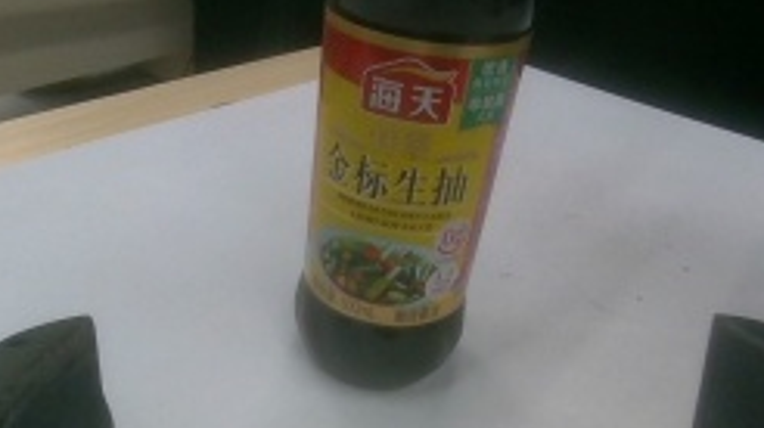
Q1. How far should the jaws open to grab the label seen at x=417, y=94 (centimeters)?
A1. 5.5 cm

